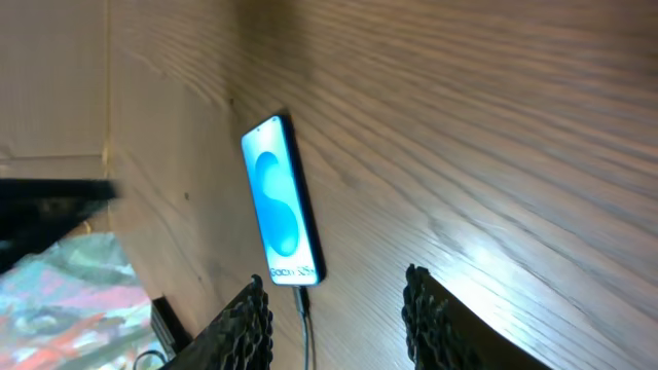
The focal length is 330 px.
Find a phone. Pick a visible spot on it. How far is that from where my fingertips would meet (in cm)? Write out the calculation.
Where the fingertips would meet: at (325, 305), depth ≈ 9.5 cm
Phone: at (272, 160), depth ≈ 31.0 cm
Ahead = object depth - fingertip depth = 31.0 - 9.5 = 21.5 cm
Right of the fingertips ≈ -4.9 cm
Down from the fingertips ≈ -5.6 cm
Straight-line distance = √(ahead² + right² + down²) = √(21.5² + (-4.9)² + (-5.6)²) = 22.8 cm
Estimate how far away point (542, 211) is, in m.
0.17
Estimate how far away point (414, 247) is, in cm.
22.6
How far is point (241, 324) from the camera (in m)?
0.07
